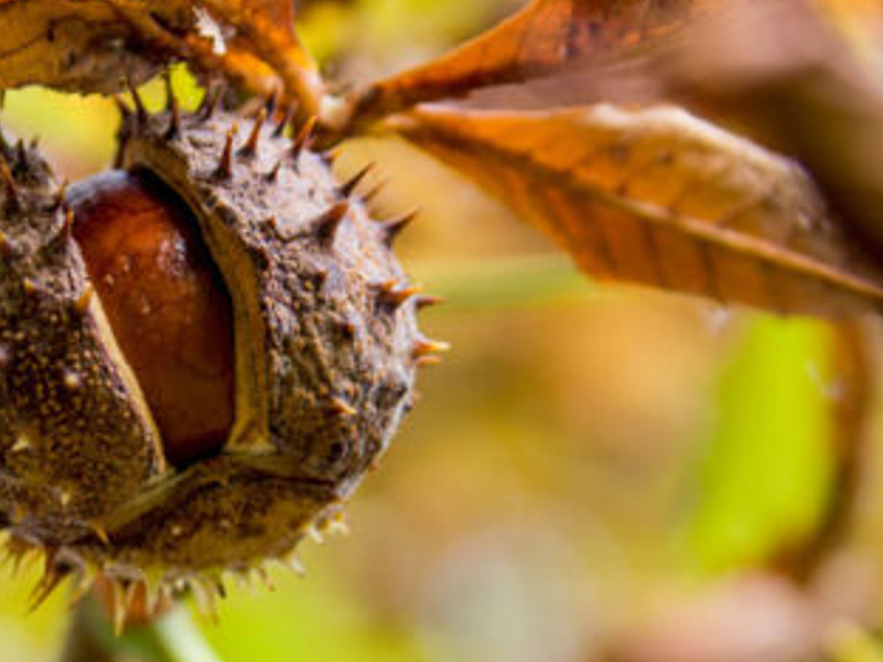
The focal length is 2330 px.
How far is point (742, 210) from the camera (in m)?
0.23
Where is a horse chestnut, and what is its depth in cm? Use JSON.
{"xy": [154, 352], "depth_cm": 21.8}
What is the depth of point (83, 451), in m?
0.21
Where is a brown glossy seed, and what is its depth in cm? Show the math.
Location: (162, 306)
Edge pixels: (111, 171), (213, 451)
Size in the image = √((213 − 111)² + (451 − 171)²) = 298 px
True size ≈ 2.8 cm
Depth = focal length × true size ÷ size in the image = 2330 × 2.8 ÷ 298 = 21.9 cm
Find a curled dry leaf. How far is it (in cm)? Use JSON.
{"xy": [663, 202], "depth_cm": 23.3}
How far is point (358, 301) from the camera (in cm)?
22.0
